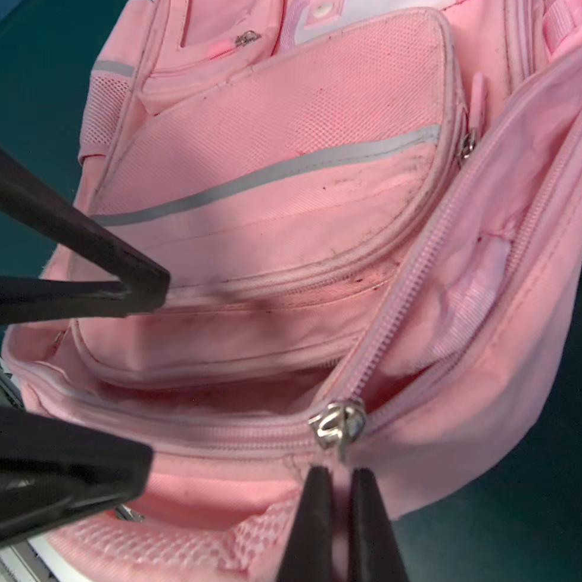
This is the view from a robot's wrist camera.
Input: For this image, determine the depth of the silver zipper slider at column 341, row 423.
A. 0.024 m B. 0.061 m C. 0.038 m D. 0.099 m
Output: D.
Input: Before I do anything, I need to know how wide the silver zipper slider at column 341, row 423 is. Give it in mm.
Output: 11 mm
